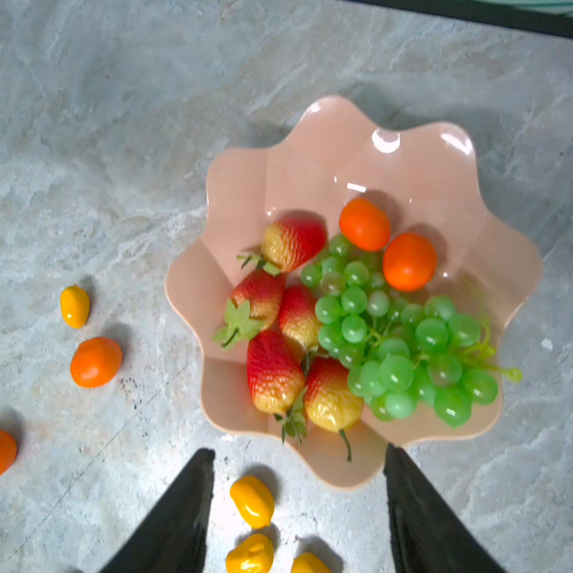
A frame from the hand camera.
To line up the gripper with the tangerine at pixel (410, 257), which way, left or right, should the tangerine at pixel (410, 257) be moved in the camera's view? left
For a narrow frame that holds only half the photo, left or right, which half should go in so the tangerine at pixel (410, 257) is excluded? left
